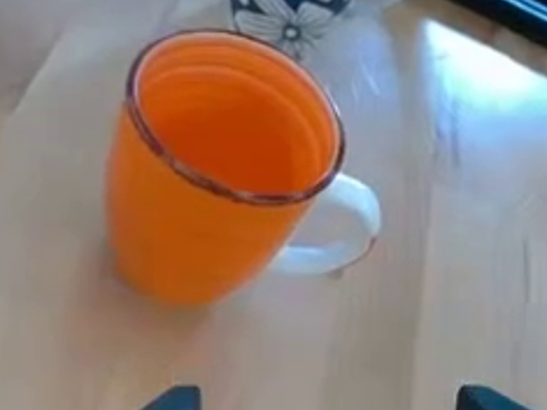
distance camera to the orange mug (centimetres): 33.9
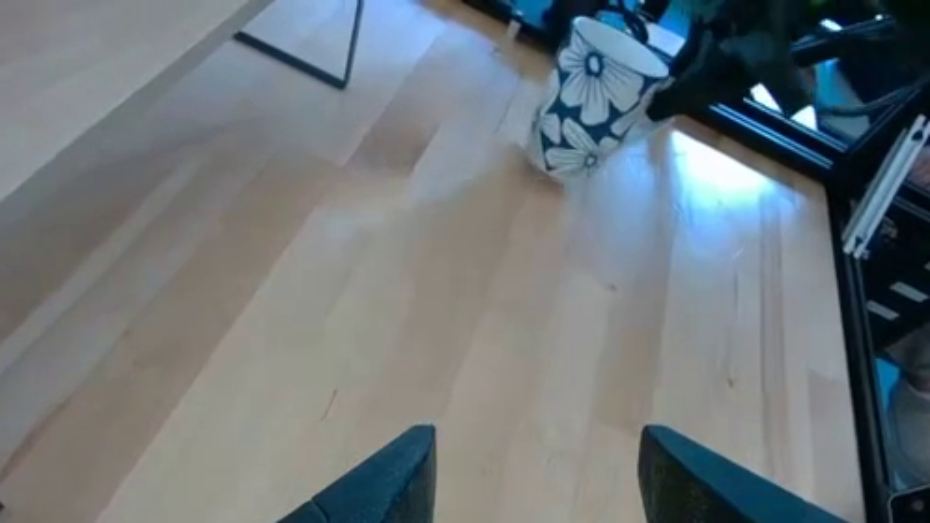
distance camera to the patterned mug (centimetres): 46.5
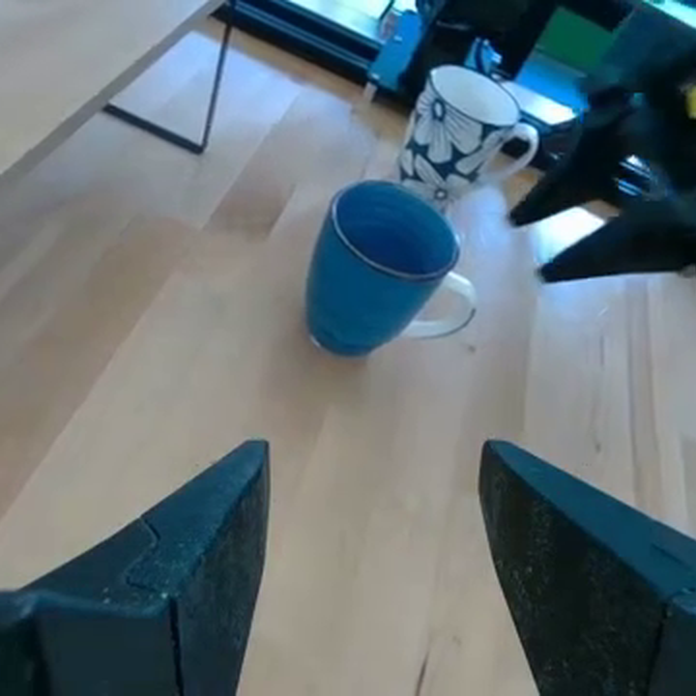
distance camera to the dark blue mug near [389, 242] (centimetres): 44.6
